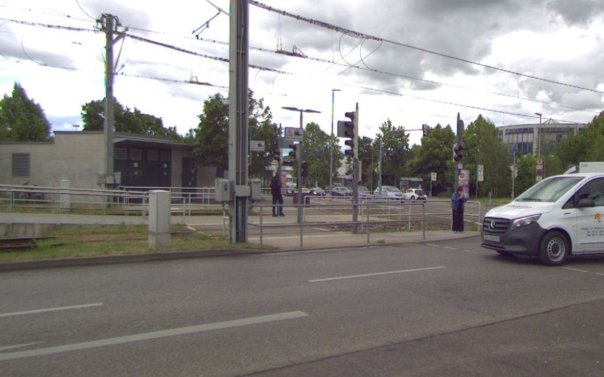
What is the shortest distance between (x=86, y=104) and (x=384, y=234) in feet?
145

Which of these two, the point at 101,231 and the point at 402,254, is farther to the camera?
the point at 101,231

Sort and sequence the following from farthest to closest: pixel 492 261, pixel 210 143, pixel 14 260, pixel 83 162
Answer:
1. pixel 210 143
2. pixel 83 162
3. pixel 492 261
4. pixel 14 260

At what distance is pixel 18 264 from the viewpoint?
354 inches

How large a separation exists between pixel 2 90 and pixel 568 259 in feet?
151

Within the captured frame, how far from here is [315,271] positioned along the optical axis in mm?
8584

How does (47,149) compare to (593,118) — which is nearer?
(47,149)

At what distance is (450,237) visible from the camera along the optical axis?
13.5 meters

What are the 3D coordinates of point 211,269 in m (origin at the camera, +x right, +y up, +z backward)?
(-1.47, -1.29, -8.49)

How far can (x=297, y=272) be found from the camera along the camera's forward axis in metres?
8.31

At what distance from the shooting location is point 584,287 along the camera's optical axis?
7.13 metres

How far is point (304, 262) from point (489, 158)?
187ft

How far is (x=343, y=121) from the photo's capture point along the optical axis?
50.7 ft

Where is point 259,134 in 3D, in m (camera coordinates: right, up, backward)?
(-2.58, 3.24, -31.91)

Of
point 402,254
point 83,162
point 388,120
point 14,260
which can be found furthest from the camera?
point 388,120

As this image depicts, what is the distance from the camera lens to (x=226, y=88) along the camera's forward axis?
11.8m

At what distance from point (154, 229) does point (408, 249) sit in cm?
550

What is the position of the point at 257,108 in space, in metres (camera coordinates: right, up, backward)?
(-2.95, 5.16, -34.33)

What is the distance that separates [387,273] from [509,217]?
12.2 feet

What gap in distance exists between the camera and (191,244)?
35.1ft

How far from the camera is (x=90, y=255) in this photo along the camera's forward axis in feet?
31.2

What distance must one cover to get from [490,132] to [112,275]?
5880 cm

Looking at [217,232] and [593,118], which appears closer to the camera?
[217,232]
